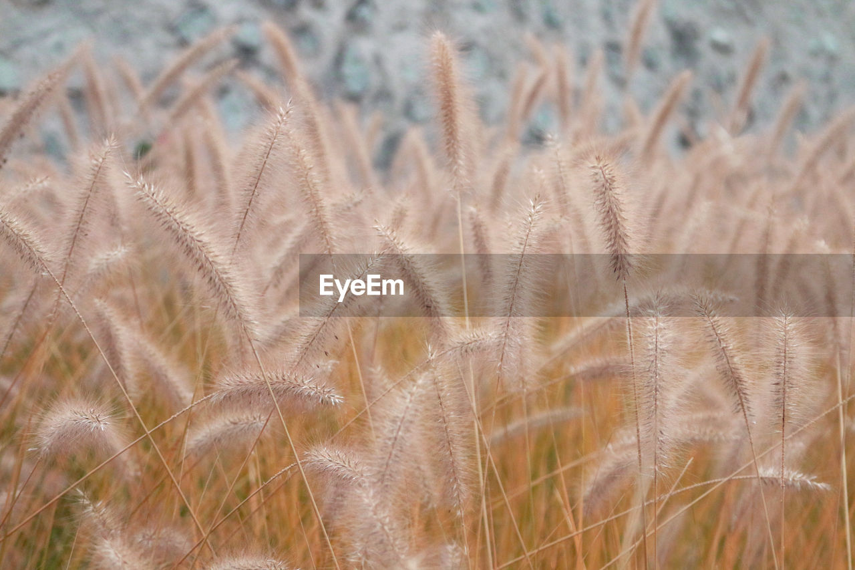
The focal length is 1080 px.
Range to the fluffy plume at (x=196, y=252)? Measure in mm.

The depth is 707 mm.

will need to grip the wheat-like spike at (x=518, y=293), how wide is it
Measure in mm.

I'd say 24 mm.

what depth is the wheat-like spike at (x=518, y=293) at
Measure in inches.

Close to 28.4 in.

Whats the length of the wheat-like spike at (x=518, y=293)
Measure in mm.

Probably 124 mm.

